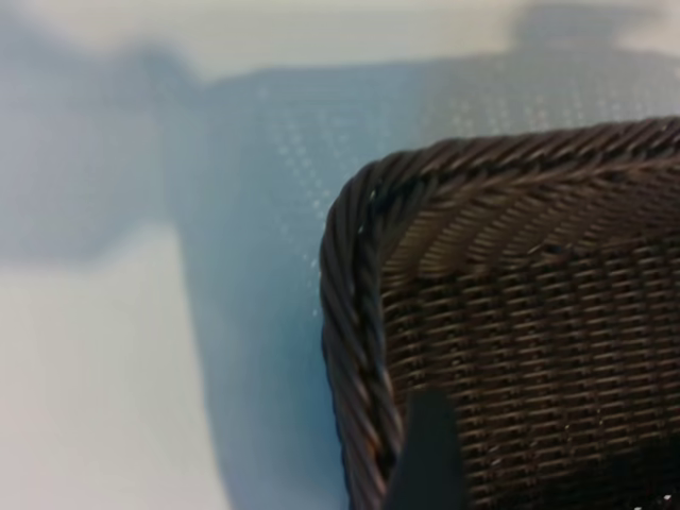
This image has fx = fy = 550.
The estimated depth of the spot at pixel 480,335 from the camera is 0.145 meters.
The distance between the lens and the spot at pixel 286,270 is 0.137 meters.
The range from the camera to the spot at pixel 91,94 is 0.123 meters.
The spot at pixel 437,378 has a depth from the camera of 0.140 meters.
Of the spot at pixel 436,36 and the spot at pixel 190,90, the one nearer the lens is the spot at pixel 190,90.
